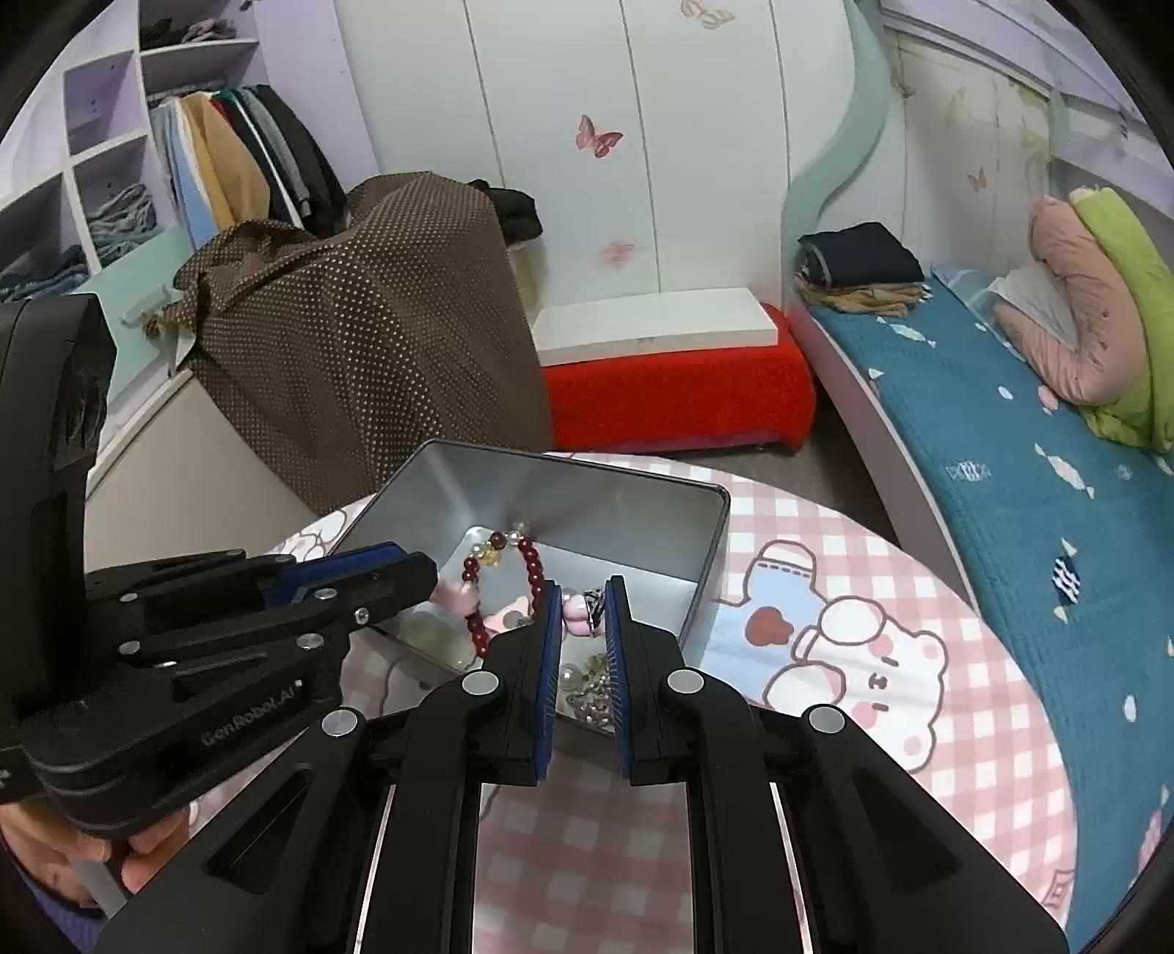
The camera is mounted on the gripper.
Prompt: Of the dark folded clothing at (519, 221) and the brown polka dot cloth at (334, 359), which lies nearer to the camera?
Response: brown polka dot cloth

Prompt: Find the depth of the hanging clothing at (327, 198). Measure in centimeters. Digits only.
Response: 90.6

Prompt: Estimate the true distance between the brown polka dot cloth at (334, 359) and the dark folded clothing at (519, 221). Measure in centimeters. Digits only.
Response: 67.0

